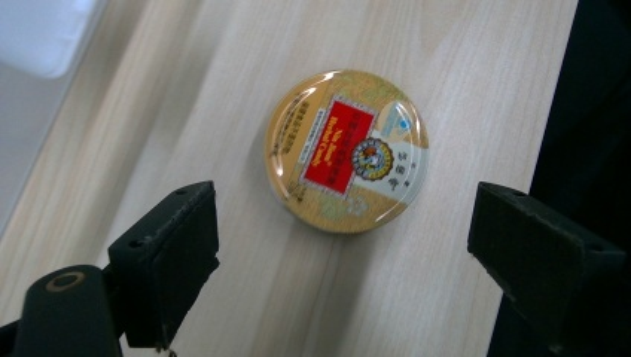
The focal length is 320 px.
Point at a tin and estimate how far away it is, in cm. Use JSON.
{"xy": [343, 203], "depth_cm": 13.4}
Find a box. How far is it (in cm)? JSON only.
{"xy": [45, 34], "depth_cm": 10.4}
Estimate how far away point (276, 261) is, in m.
0.155
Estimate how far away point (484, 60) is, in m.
0.168
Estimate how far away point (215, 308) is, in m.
0.152
